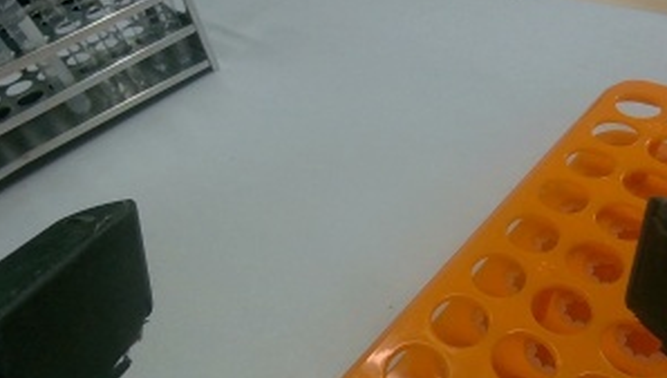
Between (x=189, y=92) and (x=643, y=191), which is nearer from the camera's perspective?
(x=643, y=191)

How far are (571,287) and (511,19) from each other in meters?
0.291

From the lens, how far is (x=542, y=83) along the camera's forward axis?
315 mm

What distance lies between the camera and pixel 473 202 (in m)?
0.252

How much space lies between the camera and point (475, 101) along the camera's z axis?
0.314m

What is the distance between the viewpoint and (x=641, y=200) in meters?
0.170

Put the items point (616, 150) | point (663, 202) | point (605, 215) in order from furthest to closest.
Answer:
1. point (616, 150)
2. point (605, 215)
3. point (663, 202)

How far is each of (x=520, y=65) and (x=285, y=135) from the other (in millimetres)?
168

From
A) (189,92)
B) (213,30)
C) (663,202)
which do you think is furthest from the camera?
(213,30)

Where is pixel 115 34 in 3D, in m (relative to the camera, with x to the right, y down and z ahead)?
(-0.158, -0.112, 0.366)

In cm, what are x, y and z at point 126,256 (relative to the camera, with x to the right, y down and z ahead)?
(-3.2, 1.1, 7.7)

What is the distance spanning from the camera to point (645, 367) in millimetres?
129

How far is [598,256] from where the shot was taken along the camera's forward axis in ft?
0.525

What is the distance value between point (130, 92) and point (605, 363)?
0.360m

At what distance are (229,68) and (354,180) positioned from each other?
0.188 meters

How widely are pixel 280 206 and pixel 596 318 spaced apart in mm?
178

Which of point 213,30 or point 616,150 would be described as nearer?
point 616,150

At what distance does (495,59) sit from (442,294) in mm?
239

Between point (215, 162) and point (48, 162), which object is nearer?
point (215, 162)

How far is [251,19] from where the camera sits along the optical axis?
47.6cm

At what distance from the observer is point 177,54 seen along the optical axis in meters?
0.397

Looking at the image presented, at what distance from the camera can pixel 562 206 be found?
18.0cm

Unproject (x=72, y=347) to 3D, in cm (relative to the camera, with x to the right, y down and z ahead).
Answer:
(-3.5, 2.1, 6.5)
